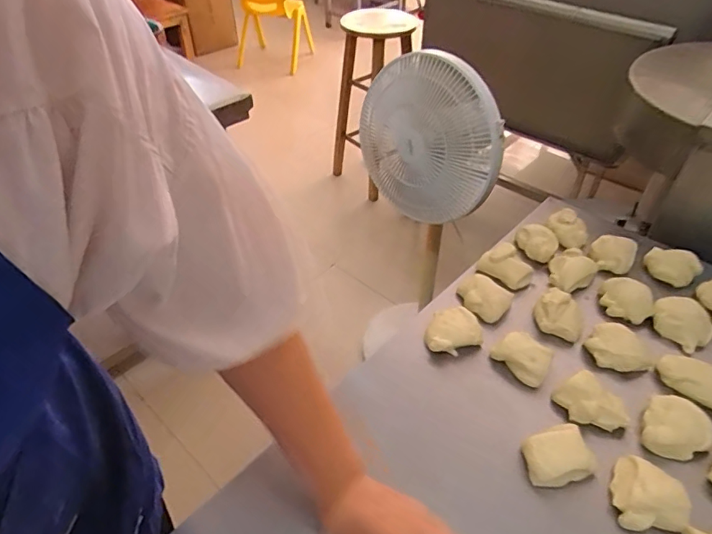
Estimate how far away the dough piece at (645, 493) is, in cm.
47.9
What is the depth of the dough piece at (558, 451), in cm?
50.8
